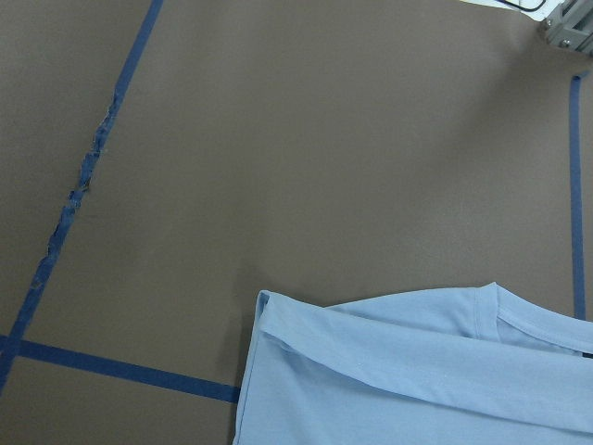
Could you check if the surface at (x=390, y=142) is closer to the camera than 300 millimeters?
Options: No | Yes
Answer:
No
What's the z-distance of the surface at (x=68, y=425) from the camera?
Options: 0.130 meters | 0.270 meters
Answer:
0.270 meters
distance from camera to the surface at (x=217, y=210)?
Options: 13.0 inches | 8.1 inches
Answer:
13.0 inches
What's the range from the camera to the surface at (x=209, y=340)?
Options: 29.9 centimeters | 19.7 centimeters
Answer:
29.9 centimeters
